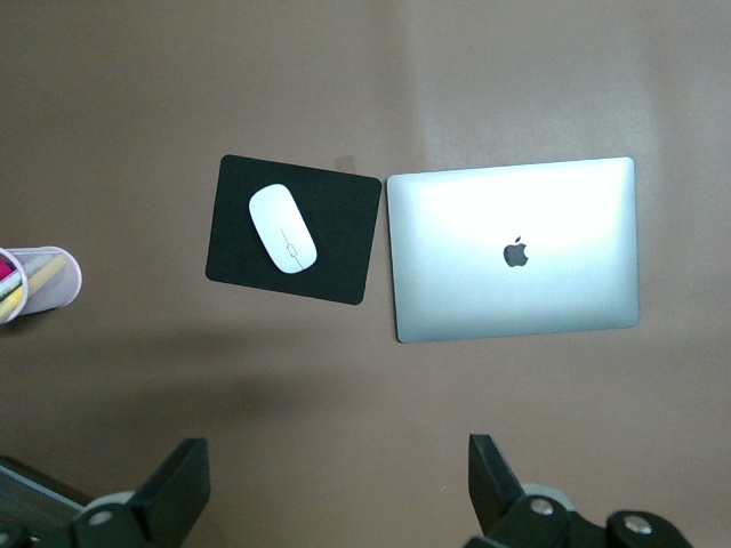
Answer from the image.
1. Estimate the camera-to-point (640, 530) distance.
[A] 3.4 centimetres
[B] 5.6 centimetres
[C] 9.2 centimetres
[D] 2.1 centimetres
C
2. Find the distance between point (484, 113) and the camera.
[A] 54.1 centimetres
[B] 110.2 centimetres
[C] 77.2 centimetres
A
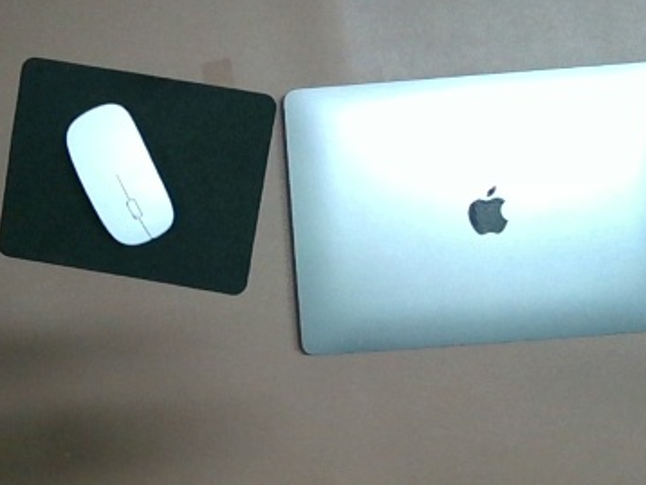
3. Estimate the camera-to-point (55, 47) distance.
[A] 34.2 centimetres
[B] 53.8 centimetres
B
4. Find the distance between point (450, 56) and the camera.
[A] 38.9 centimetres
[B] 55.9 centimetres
B
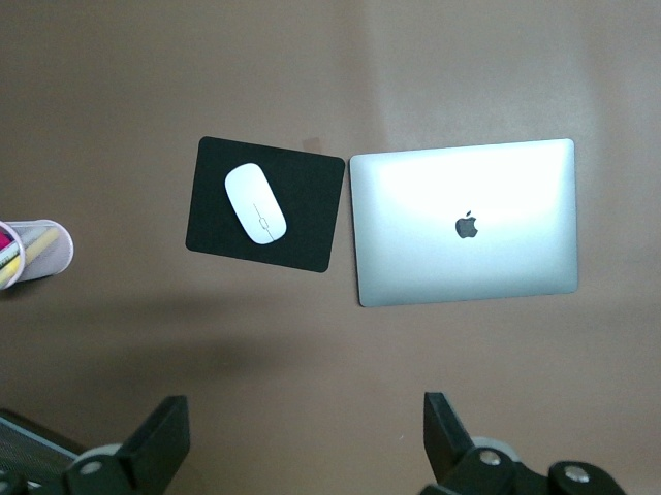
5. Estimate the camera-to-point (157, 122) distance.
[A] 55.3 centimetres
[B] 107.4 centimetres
A
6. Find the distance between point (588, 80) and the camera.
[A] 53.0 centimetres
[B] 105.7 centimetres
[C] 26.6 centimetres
A
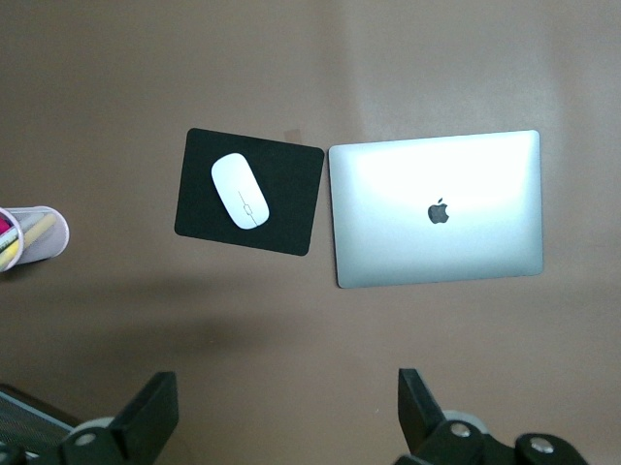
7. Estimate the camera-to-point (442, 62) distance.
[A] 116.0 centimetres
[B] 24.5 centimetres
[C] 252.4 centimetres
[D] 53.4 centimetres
D
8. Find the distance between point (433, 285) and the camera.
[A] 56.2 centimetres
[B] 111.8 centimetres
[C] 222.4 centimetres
A
